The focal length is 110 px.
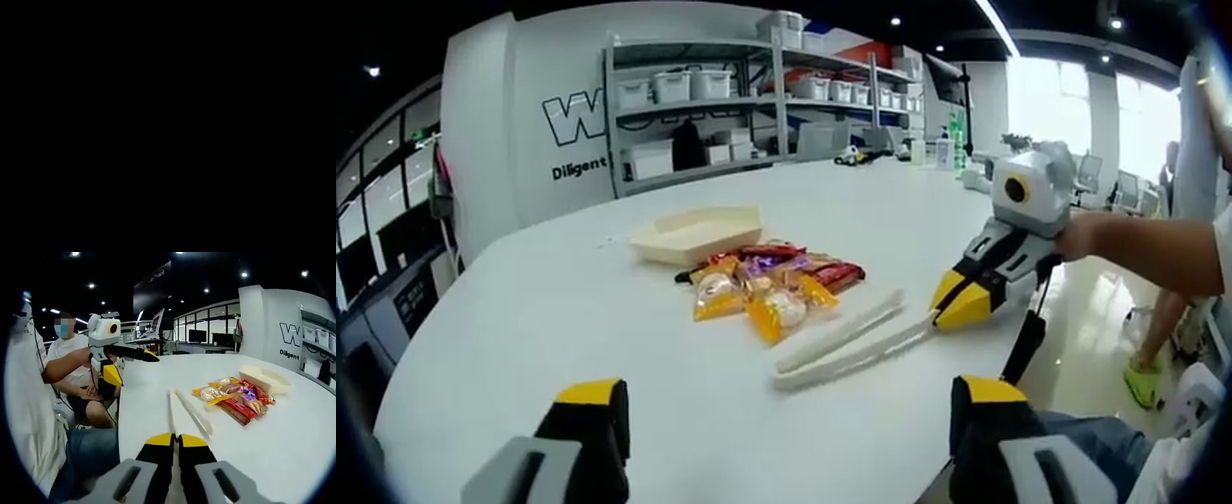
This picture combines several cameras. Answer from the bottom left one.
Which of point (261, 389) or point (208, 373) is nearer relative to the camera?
point (261, 389)

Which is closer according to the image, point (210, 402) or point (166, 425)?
point (166, 425)

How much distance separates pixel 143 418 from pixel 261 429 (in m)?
0.187

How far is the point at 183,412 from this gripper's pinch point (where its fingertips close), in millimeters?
46

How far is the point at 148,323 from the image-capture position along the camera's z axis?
496.8 centimetres

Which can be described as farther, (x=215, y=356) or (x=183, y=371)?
(x=215, y=356)

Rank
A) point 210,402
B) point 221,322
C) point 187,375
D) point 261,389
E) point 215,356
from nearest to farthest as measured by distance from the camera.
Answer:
point 210,402, point 261,389, point 187,375, point 215,356, point 221,322

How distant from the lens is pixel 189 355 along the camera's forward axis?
2.510 feet

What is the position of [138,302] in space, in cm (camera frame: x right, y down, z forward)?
(-34.1, -77.7, 80.1)

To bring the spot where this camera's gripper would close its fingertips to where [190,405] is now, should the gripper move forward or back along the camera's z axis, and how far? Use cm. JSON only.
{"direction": "forward", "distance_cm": 6.1}

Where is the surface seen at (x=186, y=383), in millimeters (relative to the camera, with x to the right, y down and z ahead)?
(31, 0, 290)

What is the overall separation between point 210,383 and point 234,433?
0.555 ft

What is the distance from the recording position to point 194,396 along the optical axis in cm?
22.7

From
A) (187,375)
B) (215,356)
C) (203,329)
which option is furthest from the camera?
(203,329)

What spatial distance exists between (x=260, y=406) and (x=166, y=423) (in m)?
0.167

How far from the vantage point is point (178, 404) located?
0.644 ft

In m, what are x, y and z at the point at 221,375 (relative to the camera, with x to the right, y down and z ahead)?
(0.159, -0.027, 0.354)

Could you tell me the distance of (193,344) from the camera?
2.553m

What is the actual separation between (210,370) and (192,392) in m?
0.218

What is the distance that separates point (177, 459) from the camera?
9.6cm

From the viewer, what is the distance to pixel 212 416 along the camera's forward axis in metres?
0.163

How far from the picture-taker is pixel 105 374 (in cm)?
16.5

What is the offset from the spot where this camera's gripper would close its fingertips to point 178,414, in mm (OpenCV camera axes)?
(-6, -8, 42)

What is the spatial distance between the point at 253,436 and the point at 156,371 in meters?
0.348

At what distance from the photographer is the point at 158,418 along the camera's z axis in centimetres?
16.2

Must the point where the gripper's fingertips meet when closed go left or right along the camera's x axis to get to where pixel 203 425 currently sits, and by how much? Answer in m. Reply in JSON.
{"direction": "right", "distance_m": 0.029}

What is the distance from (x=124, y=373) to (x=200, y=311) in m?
4.918
